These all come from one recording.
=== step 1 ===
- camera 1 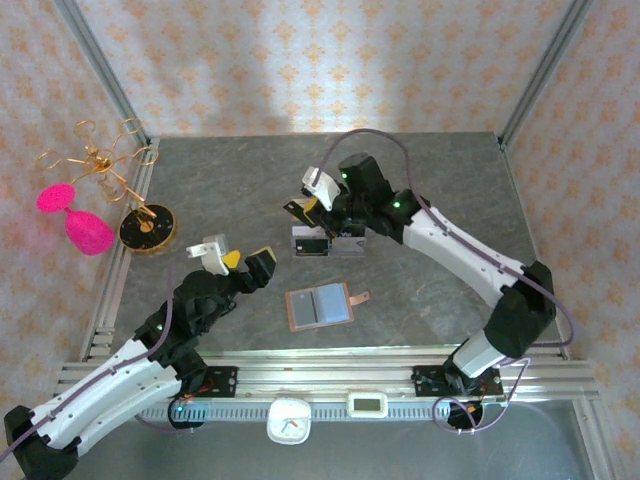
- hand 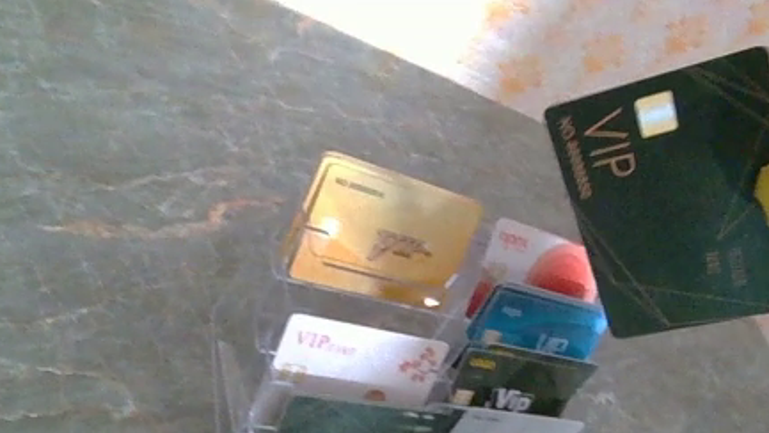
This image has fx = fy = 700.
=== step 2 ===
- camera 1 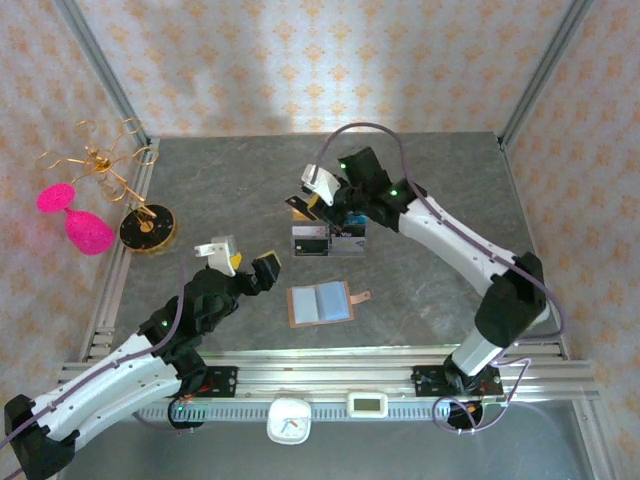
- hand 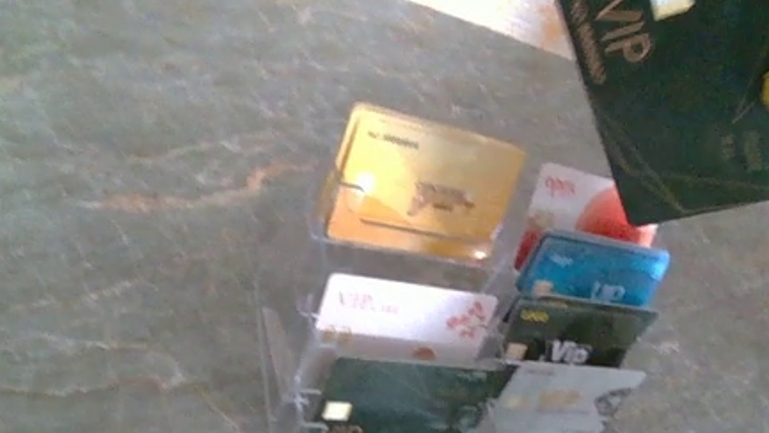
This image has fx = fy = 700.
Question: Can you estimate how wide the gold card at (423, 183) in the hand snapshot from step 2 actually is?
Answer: 5.8 cm

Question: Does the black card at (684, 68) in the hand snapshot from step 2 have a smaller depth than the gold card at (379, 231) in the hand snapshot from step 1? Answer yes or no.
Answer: yes

